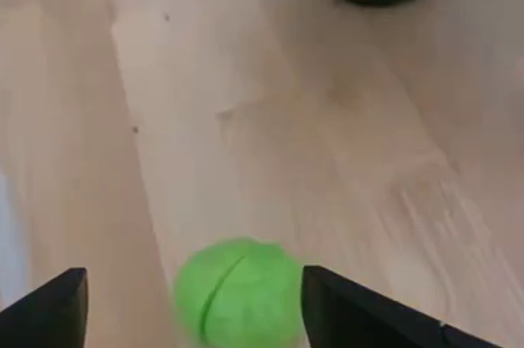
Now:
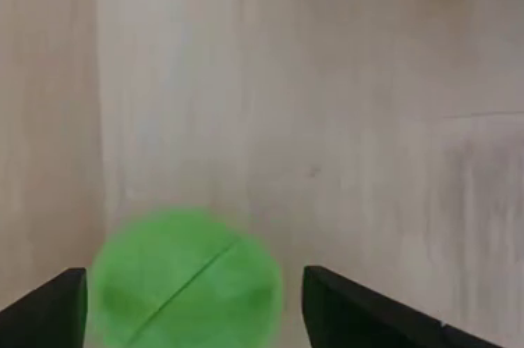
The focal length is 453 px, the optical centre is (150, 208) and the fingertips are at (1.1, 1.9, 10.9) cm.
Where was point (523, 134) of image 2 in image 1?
[430, 163]
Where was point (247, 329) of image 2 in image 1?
[276, 312]
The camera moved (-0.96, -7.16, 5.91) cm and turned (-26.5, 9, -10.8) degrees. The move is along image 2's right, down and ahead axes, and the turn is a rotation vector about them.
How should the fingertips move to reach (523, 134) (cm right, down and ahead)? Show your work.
In image 1: (430, 163)
Lens distortion: small
With the camera's turn undone = (430, 163) rotated by (26.5, -9, 10.8) degrees = (393, -6)
Disparity in y = -6 - 134 = -140 px
Pixels from centre = -6 - 208 = -214 px
Depth = (focal length * move down - pixels from centre * move ahead) / disparity = (453 * (-7.16) - (-214) * 5.91) / (-140) = (-3243.48 - (-1264.74)) / (-140) = -1978.74 / (-140) = 14.1 cm
Right of the camera ≈ 11.8 cm
Down from the camera ≈ -2.4 cm
Offset = (right, down, depth) - fingertips = (11.8, -2.4, 14.1) - (1.1, 1.9, 10.9) = (10.7, -4.3, 3.2) cm
Would the fingertips close on that exact spot? no
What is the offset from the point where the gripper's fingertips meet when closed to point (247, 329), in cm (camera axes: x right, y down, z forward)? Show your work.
In image 1: (276, 312)
Lens distortion: small
With the camera's turn undone = (276, 312) rotated by (26.5, -9, 10.8) degrees = (199, 114)
Disparity in y = 114 - 329 = -215 px
Pixels from centre = 114 - 208 = -94 px
Depth = (focal length * move down - pixels from centre * move ahead) / disparity = (453 * (-7.16) - (-94) * 5.91) / (-215) = (-3243.48 - (-555.54)) / (-215) = -2687.94 / (-215) = 12.5 cm
Right of the camera = (x - centre x) * depth / focal length = (247 - 150) * 12.5 / 453 = 2.7 cm
Down from the camera = (y - centre y) * depth / focal length = (329 - 208) * 12.5 / 453 = 3.3 cm
Offset = (right, down, depth) - fingertips = (2.7, 3.3, 12.5) - (1.1, 1.9, 10.9) = (1.6, 1.4, 1.6) cm
Would the fingertips close on that exact spot? no
